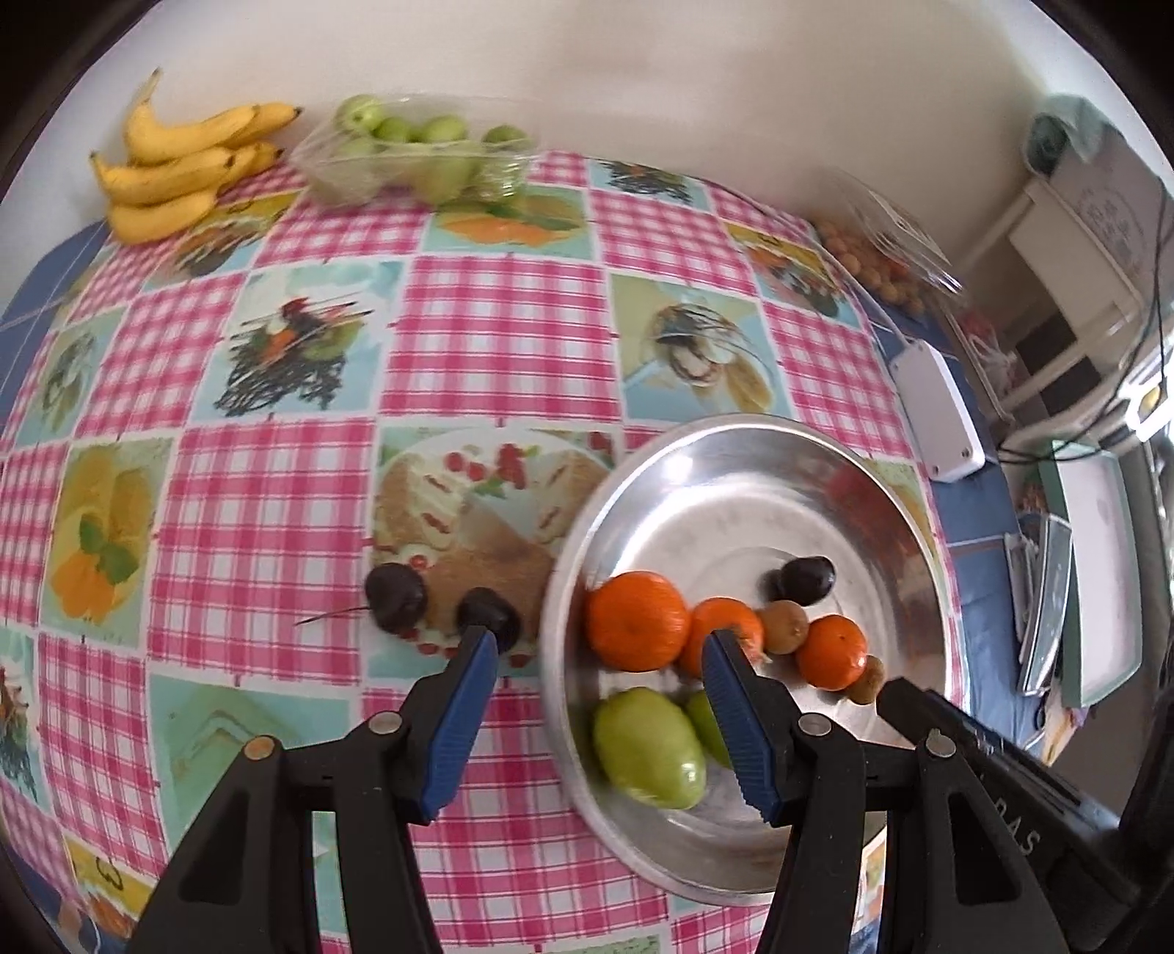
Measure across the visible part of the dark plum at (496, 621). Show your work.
Real size ≈ 2.7 cm
Opposite edges: (458, 601), (522, 635)
Size in the image = sqrt((522 - 458)^2 + (635 - 601)^2) = 72 px
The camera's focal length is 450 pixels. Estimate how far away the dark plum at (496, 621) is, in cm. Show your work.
Depth = focal length * real size / size in the image = 450 * 2.7 / 72 = 16.9 cm
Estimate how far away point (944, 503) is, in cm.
28.7
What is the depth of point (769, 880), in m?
0.140
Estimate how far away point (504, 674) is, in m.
0.175
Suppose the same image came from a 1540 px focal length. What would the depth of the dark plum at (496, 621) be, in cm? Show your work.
Depth = focal length * real size / size in the image = 1540 * 2.7 / 72 = 57.8 cm
